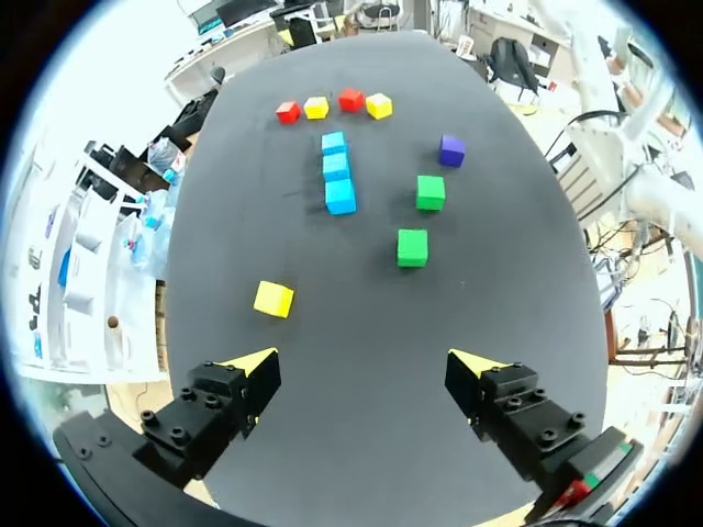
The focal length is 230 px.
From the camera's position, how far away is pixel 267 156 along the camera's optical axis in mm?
327

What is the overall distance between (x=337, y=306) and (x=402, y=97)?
374 millimetres

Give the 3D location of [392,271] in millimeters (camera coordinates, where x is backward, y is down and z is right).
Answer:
(-253, 4, 34)

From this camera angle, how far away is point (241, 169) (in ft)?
1.081

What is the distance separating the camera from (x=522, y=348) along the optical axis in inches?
8.21

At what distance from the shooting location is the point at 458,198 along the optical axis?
26.5 cm

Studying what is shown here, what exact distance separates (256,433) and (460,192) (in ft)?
1.343

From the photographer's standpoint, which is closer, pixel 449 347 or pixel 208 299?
pixel 449 347

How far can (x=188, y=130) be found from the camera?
5.142ft

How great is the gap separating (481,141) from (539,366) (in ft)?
1.080

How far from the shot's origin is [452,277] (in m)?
0.242

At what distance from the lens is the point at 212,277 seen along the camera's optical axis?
28.3 cm

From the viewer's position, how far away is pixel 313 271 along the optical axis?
10.41 inches

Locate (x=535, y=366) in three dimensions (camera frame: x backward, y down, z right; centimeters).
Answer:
(-19.9, 11.6, 20.6)

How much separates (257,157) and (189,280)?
0.231m

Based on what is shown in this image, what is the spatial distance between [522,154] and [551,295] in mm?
226

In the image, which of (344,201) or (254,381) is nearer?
(254,381)

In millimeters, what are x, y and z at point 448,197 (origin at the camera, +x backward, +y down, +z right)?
(-267, -90, 109)

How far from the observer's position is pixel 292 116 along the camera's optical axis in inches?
13.06

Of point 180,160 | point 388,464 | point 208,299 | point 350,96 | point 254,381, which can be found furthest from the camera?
point 180,160

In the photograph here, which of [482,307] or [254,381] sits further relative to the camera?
[482,307]

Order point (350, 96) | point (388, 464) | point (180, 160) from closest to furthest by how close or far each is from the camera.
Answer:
1. point (388, 464)
2. point (350, 96)
3. point (180, 160)

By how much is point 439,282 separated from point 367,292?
0.263ft
